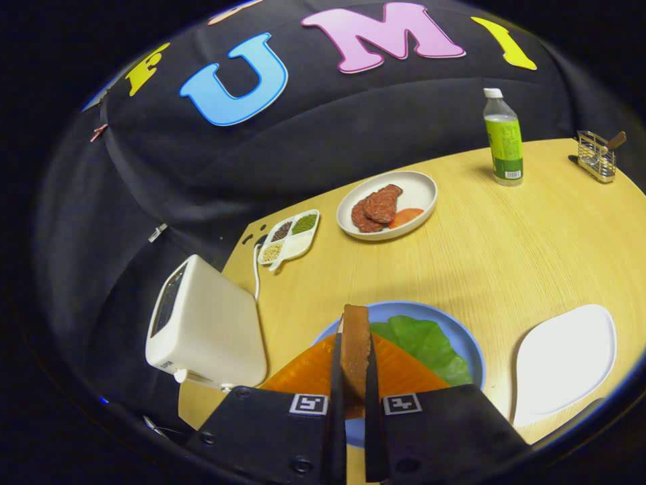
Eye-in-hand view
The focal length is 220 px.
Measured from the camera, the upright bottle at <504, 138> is 22.0 centimeters away.
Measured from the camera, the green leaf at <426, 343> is 17.1 centimeters away.
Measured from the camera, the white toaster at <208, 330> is 21.6 centimeters away.
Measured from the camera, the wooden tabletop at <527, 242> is 20.2 centimeters away.
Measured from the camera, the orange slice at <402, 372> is 8.6 centimeters away.
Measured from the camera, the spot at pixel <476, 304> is 19.8 centimeters away.
